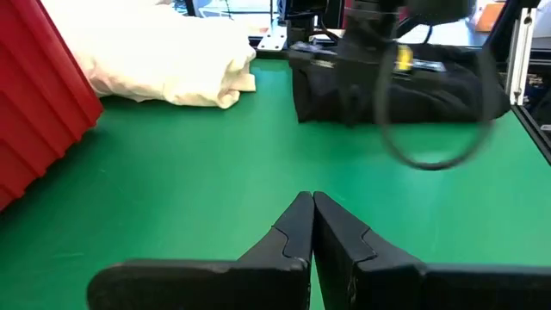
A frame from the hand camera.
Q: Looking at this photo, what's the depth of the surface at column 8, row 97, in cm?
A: about 28.4 cm
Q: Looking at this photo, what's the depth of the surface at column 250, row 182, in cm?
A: about 34.7 cm
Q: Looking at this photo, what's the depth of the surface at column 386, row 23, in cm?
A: about 28.7 cm
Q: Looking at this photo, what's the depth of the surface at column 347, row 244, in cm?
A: about 6.4 cm
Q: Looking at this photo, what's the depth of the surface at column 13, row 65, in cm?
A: about 28.6 cm
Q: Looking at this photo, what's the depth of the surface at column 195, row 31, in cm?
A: about 47.7 cm
